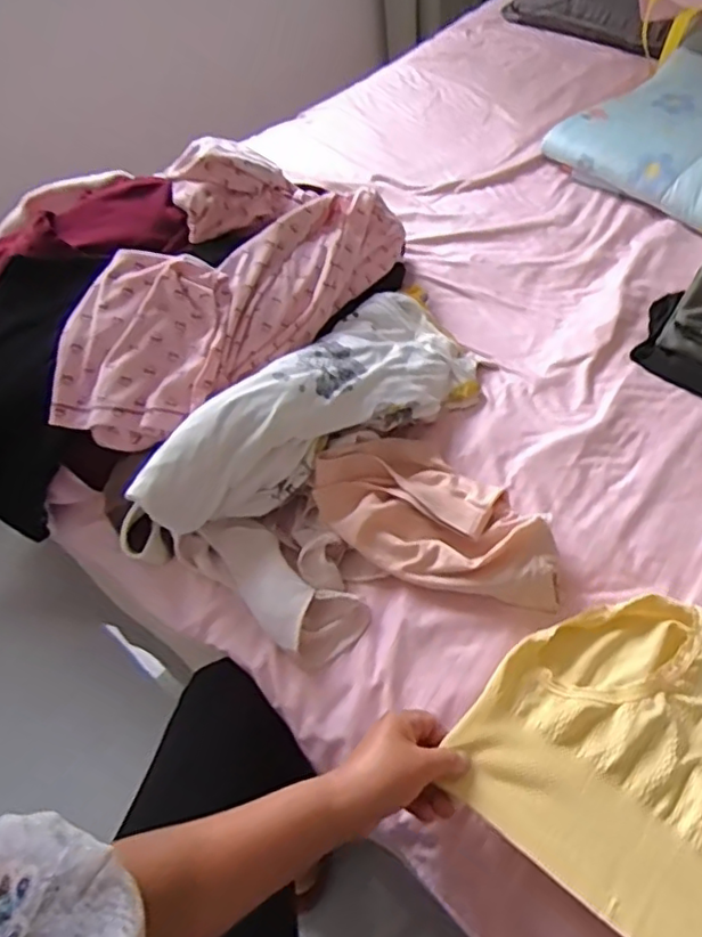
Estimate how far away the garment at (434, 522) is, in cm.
68.6
